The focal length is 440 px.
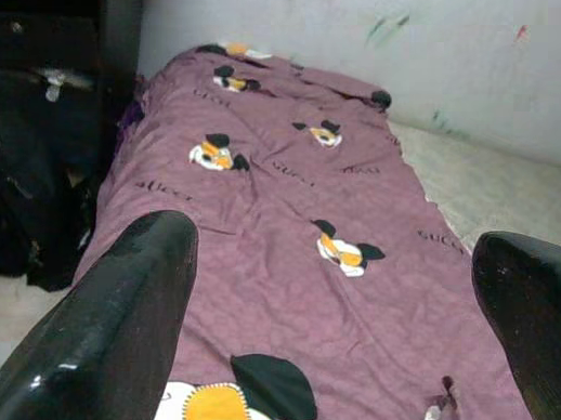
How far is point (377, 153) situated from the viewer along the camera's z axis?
108.6 centimetres

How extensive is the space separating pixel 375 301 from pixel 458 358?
13.6cm

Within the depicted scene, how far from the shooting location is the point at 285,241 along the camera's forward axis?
70.4cm

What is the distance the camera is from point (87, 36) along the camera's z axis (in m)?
0.953

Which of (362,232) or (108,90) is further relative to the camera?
(108,90)

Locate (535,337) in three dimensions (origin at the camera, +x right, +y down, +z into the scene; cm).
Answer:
(4.5, 2.2, 7.4)

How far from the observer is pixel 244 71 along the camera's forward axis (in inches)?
48.03

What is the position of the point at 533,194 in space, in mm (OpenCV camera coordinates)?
(767, -48, 1292)

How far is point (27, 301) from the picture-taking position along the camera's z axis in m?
0.997

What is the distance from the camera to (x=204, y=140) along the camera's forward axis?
0.902m

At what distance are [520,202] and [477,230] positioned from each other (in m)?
0.331

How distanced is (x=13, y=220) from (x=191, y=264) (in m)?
1.019

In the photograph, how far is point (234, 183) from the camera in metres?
0.812

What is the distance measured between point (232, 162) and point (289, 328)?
0.410 meters

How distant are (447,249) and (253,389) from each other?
50.1cm

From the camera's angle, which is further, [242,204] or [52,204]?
[52,204]

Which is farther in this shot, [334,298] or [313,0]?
[313,0]

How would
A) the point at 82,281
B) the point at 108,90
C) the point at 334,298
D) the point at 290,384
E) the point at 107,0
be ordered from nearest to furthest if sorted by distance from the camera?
the point at 82,281 → the point at 290,384 → the point at 334,298 → the point at 107,0 → the point at 108,90

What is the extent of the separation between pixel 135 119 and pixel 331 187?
598 millimetres

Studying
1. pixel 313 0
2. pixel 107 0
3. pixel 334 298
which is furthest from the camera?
pixel 313 0

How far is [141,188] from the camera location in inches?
28.98

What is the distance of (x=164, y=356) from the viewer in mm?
83

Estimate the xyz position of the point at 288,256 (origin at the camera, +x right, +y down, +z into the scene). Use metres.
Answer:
(0.013, 0.071, 0.676)
